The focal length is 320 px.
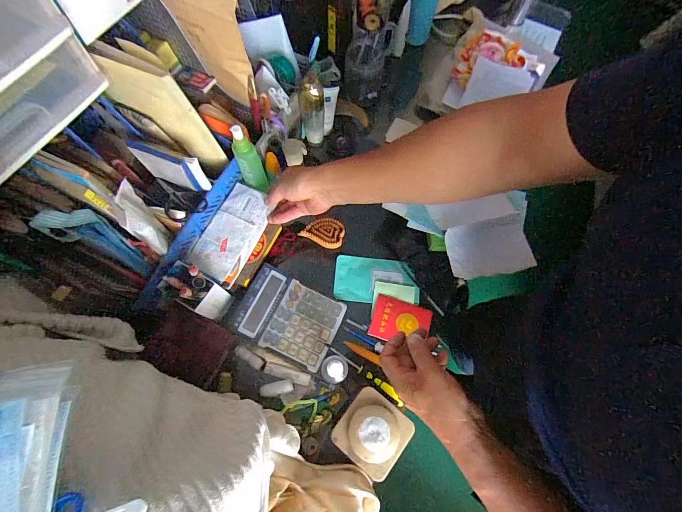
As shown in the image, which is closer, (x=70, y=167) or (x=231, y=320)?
(x=70, y=167)

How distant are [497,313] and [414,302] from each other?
5.68 inches

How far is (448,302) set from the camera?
60.7 cm

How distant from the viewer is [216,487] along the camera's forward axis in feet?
0.91

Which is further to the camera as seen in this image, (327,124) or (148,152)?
(327,124)

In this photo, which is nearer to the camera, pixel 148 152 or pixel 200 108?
pixel 148 152

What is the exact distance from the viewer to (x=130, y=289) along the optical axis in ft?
1.57

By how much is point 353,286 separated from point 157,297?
33.2 centimetres

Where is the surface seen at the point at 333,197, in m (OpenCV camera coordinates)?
(-0.012, -0.089, 0.496)

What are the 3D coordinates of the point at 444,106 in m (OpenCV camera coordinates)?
(0.237, -0.342, 0.745)

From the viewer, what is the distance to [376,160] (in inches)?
16.65

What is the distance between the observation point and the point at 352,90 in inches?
29.67

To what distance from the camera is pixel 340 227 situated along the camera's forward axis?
2.111 ft

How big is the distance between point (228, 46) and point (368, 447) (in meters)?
0.64

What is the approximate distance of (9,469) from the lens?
0.18 meters

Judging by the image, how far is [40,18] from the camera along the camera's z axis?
0.33 m

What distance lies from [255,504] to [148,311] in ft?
1.02

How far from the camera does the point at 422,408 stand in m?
0.37

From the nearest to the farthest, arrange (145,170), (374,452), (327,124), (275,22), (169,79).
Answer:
(169,79)
(374,452)
(145,170)
(275,22)
(327,124)

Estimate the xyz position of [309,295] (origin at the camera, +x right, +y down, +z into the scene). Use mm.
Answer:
(-59, 72, 598)

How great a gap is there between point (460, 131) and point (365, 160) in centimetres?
13.0

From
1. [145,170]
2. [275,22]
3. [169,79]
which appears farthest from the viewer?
[275,22]

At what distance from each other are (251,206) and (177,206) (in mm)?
119
